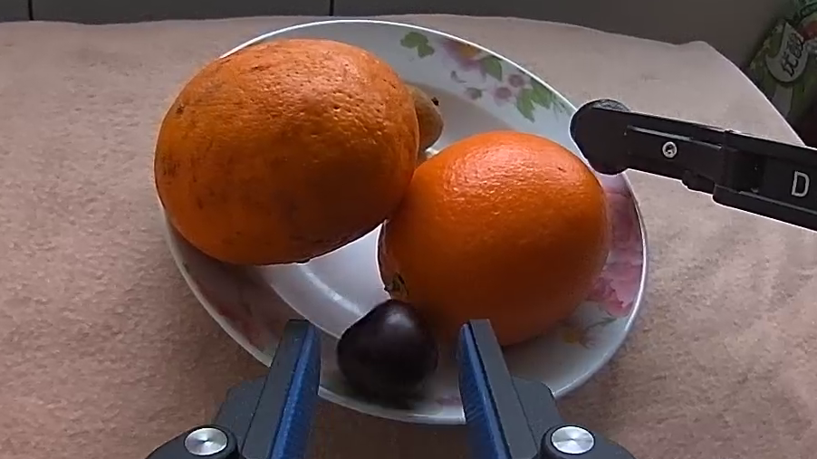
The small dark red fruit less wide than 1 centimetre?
nope
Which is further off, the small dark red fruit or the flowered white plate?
Of the small dark red fruit and the flowered white plate, the one with the larger depth is the flowered white plate.
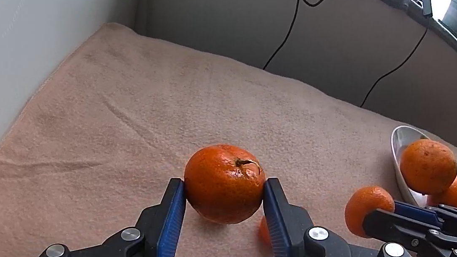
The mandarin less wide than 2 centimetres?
nope
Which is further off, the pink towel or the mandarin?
Of the pink towel and the mandarin, the one with the larger depth is the pink towel.
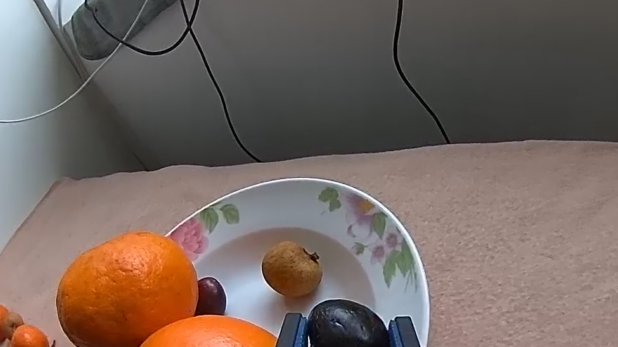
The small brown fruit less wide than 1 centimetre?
nope
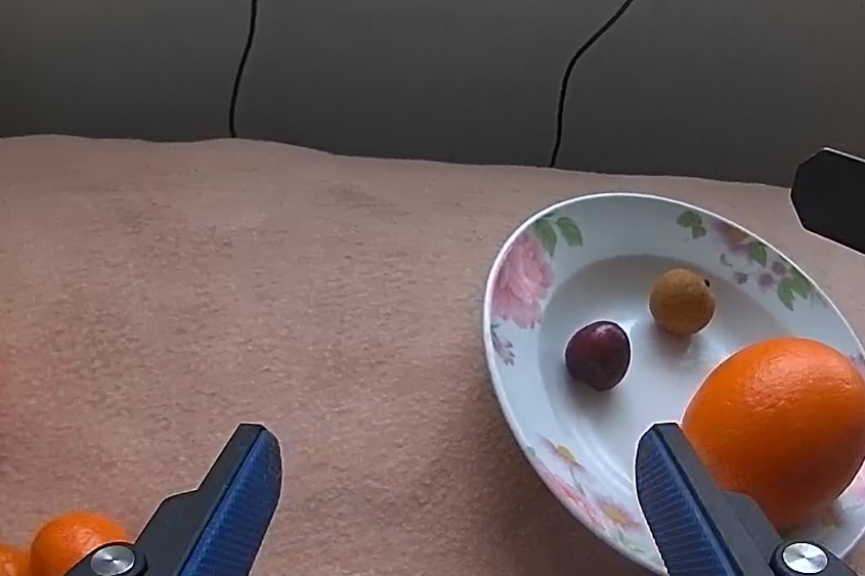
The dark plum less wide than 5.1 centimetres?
yep
